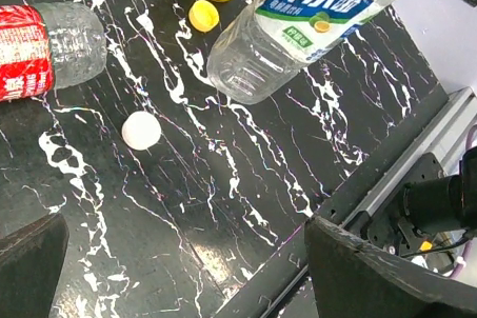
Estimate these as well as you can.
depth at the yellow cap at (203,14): 42.0 centimeters.
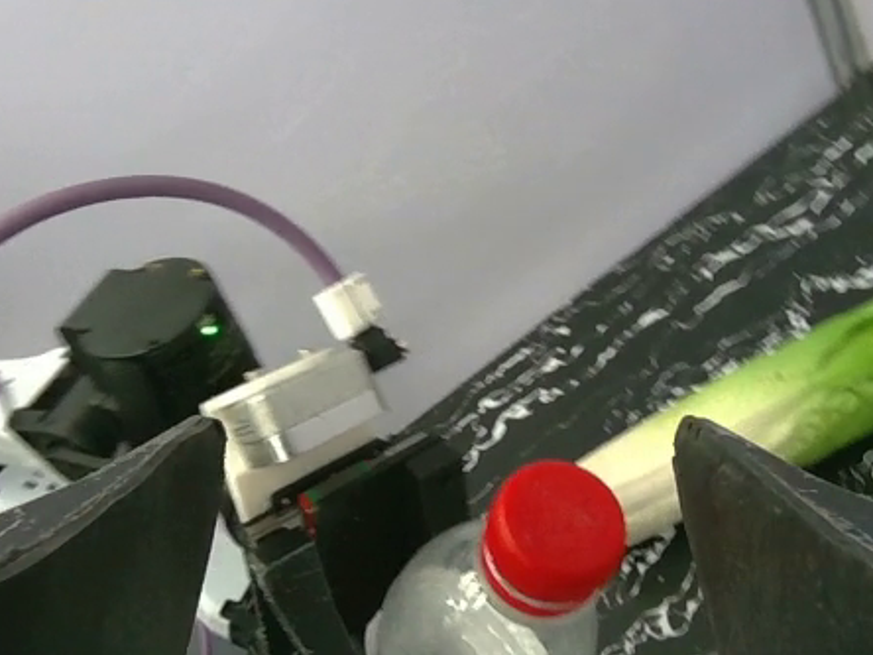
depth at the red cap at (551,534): 18.0 centimeters.
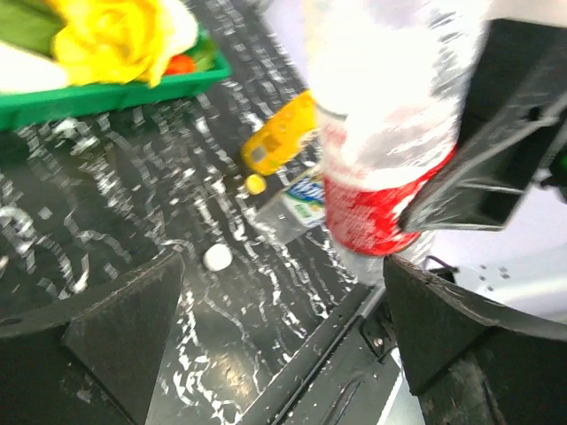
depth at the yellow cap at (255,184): 54.9 centimeters.
